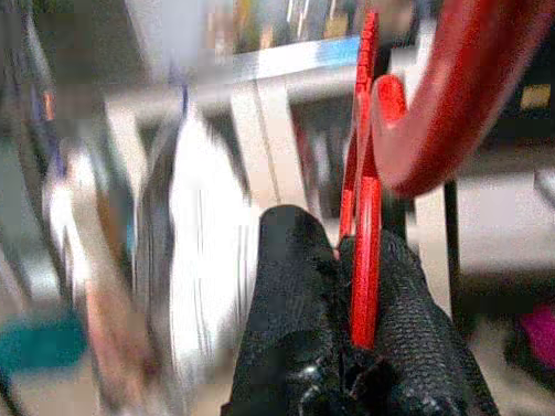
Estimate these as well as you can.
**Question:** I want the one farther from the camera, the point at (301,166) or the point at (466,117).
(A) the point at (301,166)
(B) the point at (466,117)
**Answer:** (A) the point at (301,166)

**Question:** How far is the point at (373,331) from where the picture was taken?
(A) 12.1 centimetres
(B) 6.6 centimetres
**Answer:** (B) 6.6 centimetres

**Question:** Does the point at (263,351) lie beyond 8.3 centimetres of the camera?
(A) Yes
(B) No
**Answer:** (B) No

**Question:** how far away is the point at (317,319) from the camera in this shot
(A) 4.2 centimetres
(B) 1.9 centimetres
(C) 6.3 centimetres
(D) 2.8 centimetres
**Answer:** (C) 6.3 centimetres

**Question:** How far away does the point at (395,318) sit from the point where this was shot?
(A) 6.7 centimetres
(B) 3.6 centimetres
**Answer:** (A) 6.7 centimetres

